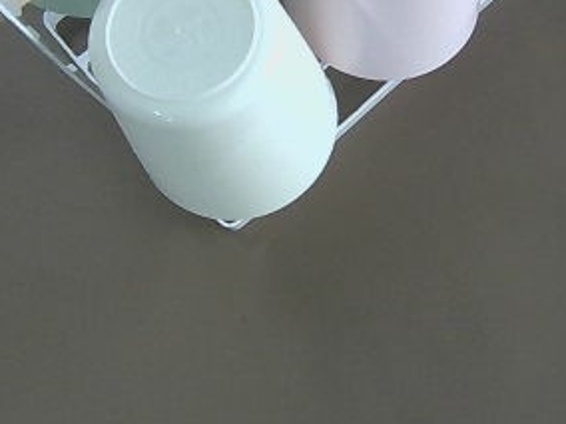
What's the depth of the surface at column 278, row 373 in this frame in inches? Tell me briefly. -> Looks like 16.5 inches.
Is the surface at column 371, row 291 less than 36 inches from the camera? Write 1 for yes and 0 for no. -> 1
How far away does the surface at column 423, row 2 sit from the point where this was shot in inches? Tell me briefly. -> 11.8 inches, roughly.
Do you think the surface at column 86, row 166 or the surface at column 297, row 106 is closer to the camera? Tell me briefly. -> The surface at column 297, row 106.
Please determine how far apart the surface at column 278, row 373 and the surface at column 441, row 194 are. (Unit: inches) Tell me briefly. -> The distance is about 4.2 inches.
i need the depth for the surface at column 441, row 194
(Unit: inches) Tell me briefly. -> I'd say 16.6 inches.
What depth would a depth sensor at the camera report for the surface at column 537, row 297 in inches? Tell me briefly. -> Maybe 16.2 inches.
